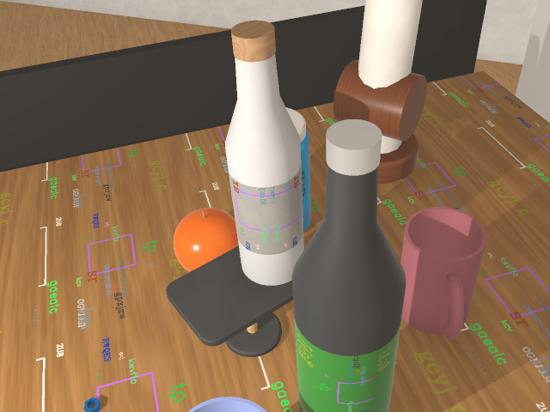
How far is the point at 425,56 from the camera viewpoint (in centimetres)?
96.5

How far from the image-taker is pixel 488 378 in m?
0.531

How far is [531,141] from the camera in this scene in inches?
31.76

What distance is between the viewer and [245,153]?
433 mm

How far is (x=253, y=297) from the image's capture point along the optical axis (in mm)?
513

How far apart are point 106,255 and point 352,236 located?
1.391 feet

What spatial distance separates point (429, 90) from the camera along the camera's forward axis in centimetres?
92.8

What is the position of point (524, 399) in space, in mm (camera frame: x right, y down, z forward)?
(222, 172, 513)

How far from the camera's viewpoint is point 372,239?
1.136 feet

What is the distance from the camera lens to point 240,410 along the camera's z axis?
442 millimetres

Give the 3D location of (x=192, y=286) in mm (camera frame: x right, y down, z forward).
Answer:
(-76, 74, 527)

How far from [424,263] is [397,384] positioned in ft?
0.383

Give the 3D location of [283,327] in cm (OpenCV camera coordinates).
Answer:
(0.8, 12.5, 58.8)

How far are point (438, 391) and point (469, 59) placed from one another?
66.1cm

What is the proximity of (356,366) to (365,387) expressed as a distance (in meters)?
0.030

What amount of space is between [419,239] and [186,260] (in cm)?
24.3

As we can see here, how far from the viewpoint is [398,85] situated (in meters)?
0.683
